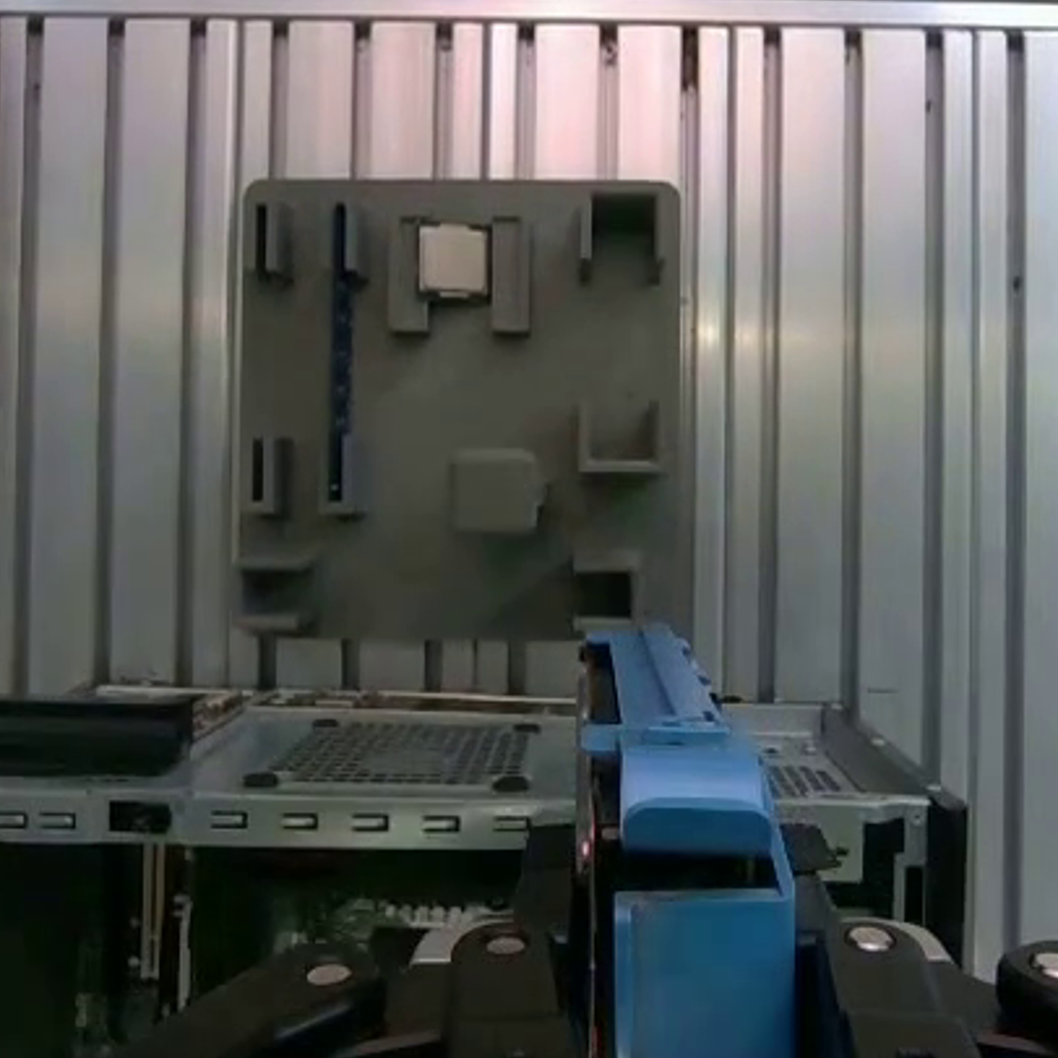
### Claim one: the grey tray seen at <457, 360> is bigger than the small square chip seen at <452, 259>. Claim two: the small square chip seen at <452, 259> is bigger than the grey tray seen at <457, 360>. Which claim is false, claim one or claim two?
claim two

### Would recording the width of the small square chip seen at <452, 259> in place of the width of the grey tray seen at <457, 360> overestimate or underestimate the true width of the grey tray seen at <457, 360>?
underestimate

